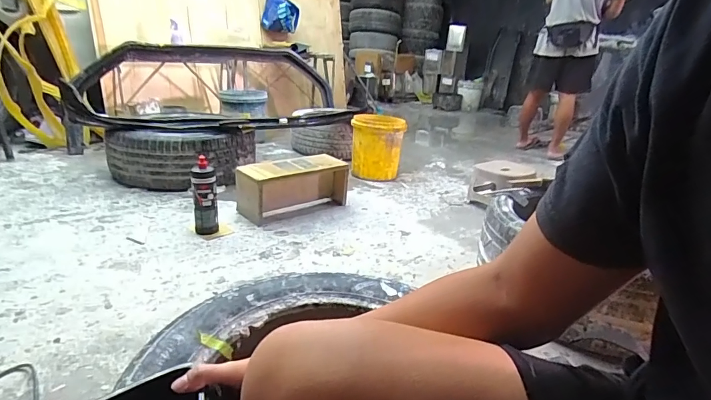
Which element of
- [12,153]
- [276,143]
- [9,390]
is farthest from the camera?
[276,143]

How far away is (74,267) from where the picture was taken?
49.04 inches

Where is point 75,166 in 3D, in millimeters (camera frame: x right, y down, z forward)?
(-1417, -171, 2137)

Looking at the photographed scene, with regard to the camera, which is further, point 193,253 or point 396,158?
point 396,158

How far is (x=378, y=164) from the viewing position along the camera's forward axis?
7.316 ft

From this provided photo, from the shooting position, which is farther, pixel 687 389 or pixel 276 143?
pixel 276 143

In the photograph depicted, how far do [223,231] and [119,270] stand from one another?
380mm

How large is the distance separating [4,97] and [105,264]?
167.2 centimetres

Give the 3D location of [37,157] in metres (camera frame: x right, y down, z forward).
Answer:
(-1.699, -0.230, 2.256)

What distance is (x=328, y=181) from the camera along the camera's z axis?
1.776 m

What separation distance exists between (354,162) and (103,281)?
130.4 centimetres

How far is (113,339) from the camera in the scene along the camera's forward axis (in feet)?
3.189

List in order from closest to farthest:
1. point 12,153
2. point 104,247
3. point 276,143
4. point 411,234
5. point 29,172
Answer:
point 104,247 → point 411,234 → point 29,172 → point 12,153 → point 276,143

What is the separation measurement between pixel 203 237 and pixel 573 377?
4.334ft

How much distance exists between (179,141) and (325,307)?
1312 mm

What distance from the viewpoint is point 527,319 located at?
36.3cm

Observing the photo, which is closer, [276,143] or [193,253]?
[193,253]

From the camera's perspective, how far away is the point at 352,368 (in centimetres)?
27.8

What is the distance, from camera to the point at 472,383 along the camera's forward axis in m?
0.292

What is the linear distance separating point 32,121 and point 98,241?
1464mm

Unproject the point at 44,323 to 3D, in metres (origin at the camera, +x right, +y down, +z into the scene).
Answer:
(-0.743, 0.294, 1.007)

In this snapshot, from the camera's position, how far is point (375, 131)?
2141 mm

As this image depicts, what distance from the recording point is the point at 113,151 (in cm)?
183.7
